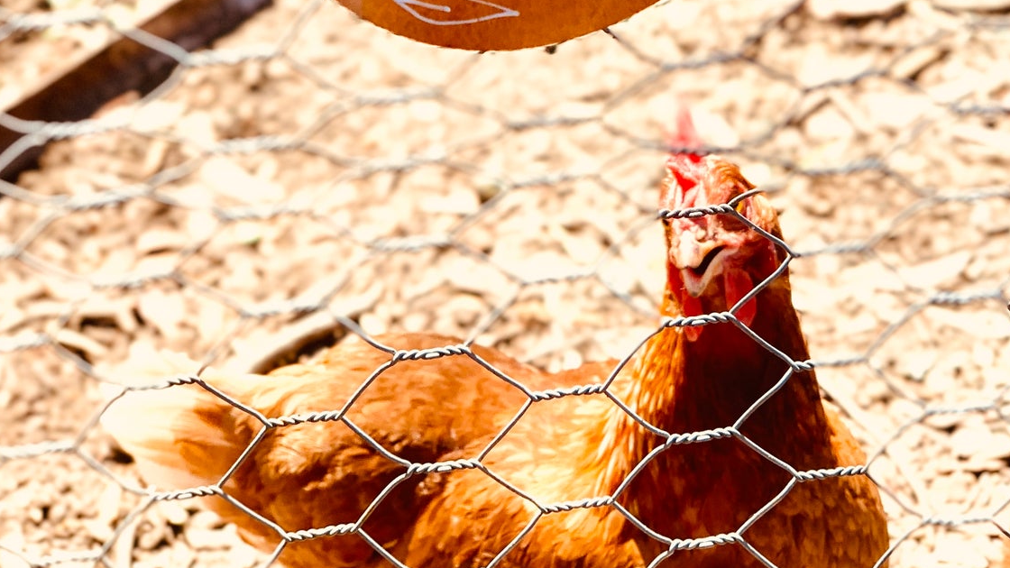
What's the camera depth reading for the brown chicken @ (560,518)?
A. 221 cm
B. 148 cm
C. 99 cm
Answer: C
